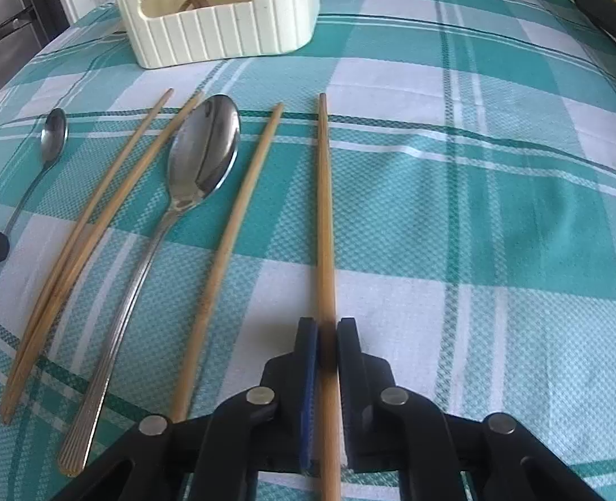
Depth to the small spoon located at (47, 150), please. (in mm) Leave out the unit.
201

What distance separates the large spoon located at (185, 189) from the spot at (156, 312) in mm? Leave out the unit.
63

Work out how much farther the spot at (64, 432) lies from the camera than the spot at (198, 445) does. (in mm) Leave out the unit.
44

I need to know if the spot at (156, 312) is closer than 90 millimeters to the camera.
No.

